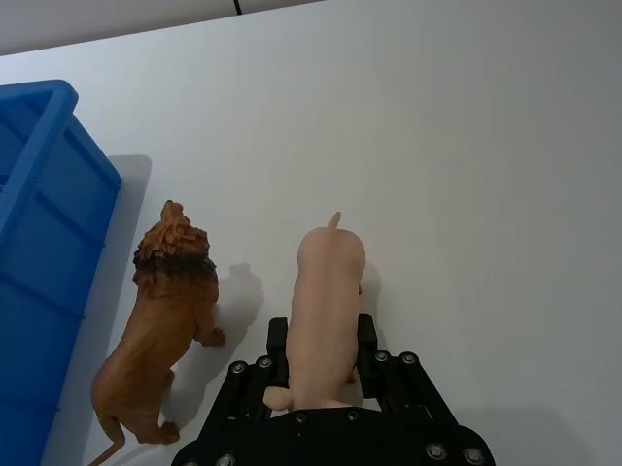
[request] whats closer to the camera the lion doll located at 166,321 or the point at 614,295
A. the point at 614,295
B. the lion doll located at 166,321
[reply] B
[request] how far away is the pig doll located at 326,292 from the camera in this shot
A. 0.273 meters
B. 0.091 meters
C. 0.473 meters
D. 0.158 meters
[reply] D
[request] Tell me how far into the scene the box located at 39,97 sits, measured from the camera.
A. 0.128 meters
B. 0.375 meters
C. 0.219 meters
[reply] C
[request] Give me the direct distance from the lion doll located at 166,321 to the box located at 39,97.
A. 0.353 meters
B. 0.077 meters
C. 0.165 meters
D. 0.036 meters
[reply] C
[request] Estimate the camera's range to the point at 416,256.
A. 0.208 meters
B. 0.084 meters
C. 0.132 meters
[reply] A
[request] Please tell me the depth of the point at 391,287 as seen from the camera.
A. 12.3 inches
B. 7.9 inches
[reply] B
